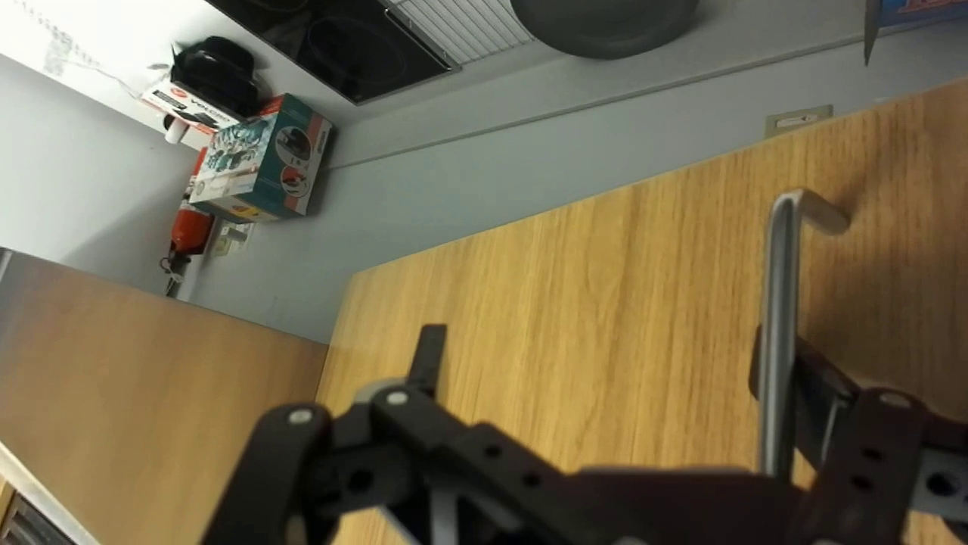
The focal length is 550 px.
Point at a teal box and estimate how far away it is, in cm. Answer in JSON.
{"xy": [257, 169], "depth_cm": 116.8}
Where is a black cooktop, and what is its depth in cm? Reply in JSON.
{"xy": [354, 42], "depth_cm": 102.4}
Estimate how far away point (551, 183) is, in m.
0.901
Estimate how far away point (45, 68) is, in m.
1.329
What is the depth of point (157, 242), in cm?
154.6
